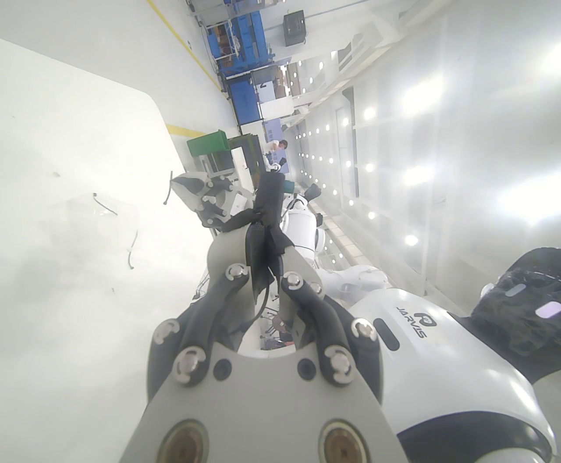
**Depth estimate for pixel (466, 277), please.**
13.0 feet

**What is the depth value of pixel (363, 72)?**
16.9 feet

**If I'm looking through this camera, how far away is pixel (395, 294)?**
1.5 feet

